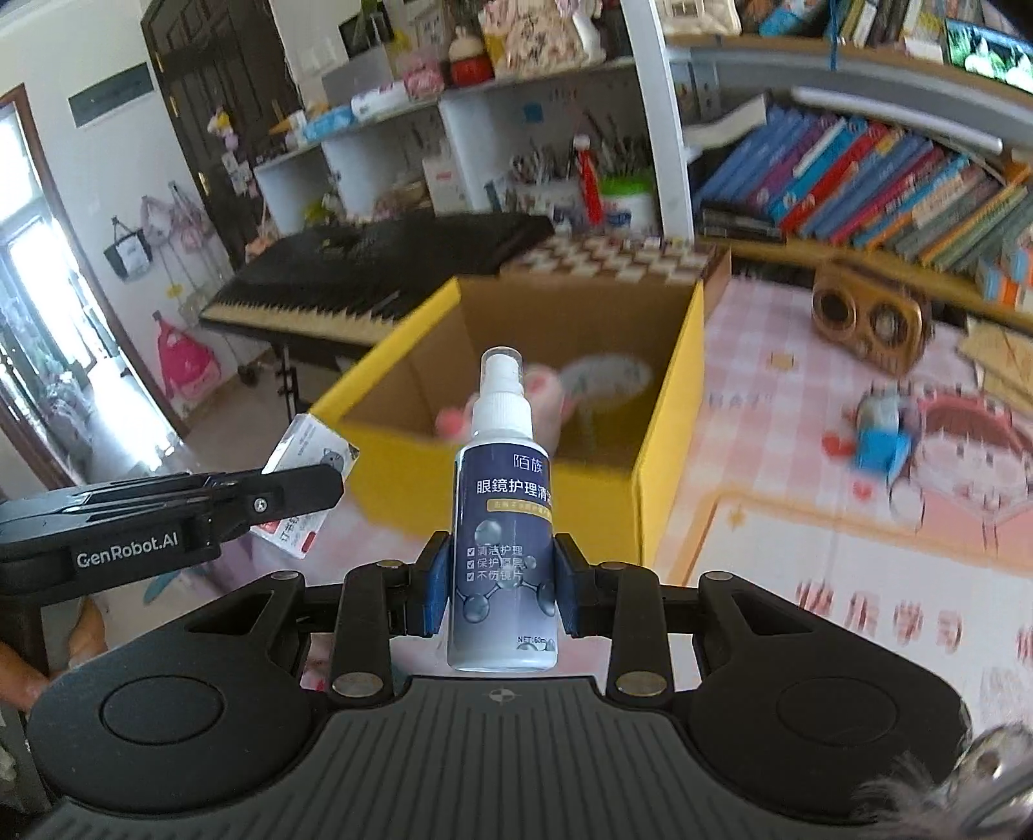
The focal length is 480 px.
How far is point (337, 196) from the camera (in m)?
1.110
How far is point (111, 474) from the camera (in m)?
2.191
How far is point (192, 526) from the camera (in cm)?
11.6
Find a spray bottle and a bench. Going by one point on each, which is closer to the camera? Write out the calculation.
Spray bottle: pixel (504, 549), depth ≈ 12.2 cm
Bench: pixel (807, 362), depth ≈ 41.6 cm
Compare the depths: 12.2 < 41.6
Closer to the camera: spray bottle
